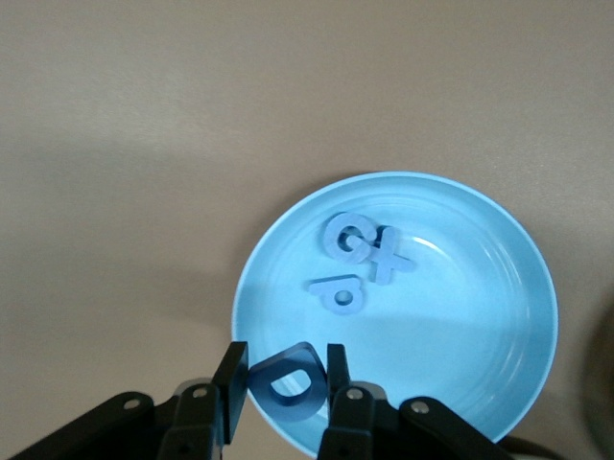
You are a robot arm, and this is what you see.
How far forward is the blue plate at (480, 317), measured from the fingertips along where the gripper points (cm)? 8.2 cm.
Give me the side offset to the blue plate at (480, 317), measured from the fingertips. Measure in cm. Best guess: 12.3 cm to the right.
